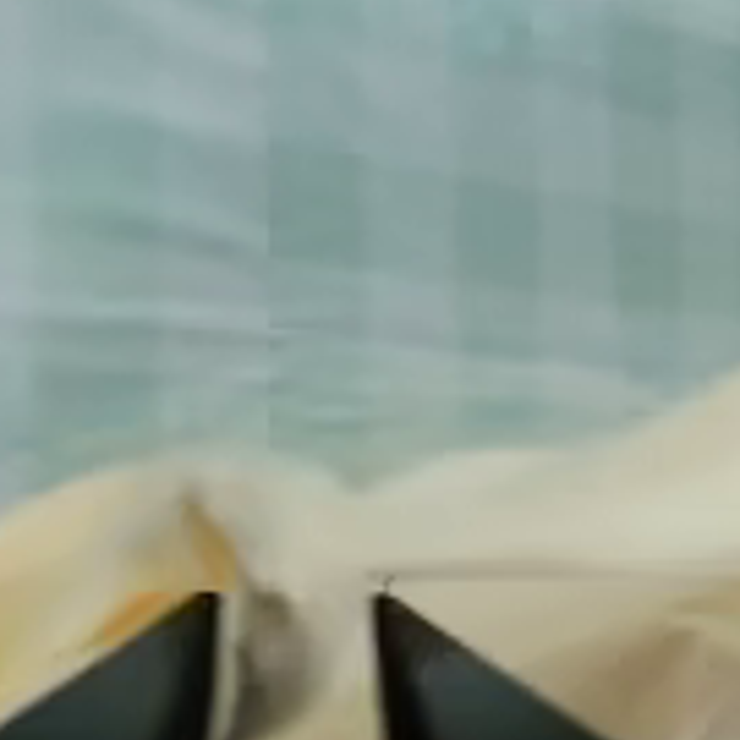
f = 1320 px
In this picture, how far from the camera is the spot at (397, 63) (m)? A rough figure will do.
0.46 m from the camera.
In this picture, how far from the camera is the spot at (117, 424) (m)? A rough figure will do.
0.38 m from the camera.
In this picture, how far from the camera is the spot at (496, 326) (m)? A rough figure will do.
0.47 m from the camera.
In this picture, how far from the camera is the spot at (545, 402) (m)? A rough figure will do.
0.48 m from the camera.
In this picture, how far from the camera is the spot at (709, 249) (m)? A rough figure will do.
0.55 m from the camera.
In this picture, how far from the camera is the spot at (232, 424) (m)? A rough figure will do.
0.40 m from the camera.
